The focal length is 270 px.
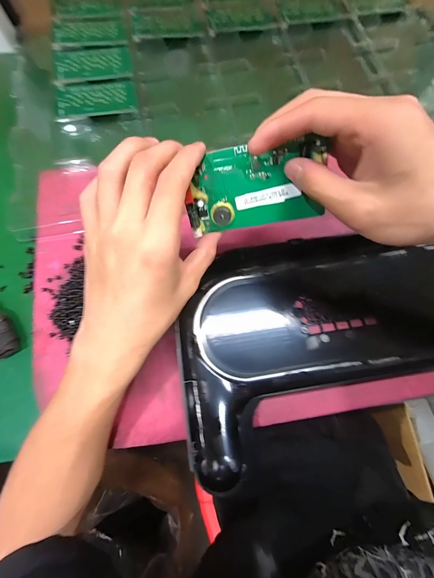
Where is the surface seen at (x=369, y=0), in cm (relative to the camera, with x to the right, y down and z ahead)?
(24.8, -46.8, 43.0)

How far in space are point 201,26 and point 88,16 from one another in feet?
0.578

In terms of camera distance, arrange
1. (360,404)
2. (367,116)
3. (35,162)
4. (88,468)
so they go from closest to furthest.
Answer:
(367,116), (88,468), (360,404), (35,162)

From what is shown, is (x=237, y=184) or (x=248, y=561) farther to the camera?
(x=248, y=561)

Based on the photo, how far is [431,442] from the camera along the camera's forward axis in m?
0.557

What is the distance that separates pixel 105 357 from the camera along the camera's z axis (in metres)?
0.181

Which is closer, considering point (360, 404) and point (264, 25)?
point (360, 404)

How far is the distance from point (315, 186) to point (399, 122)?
0.168ft

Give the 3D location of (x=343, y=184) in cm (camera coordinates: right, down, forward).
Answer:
(7.7, -6.4, 16.2)

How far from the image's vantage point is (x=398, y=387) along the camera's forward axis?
266 mm

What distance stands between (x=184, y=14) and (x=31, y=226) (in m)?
0.408

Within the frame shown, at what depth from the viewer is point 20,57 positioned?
38.8 cm

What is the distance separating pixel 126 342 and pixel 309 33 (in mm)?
533

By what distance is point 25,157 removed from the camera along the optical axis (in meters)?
0.331

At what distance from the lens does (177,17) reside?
1.363 feet

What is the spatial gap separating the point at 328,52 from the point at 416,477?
74.0cm

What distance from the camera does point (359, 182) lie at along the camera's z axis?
6.14 inches

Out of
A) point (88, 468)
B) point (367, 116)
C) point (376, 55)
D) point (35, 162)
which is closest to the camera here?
point (367, 116)

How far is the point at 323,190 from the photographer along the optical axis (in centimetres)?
16.9

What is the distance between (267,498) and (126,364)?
0.292 metres

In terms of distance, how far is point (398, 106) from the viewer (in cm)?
13.1

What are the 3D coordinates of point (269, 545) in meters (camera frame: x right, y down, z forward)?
(0.056, 0.273, 0.283)

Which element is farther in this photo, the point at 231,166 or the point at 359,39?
the point at 359,39
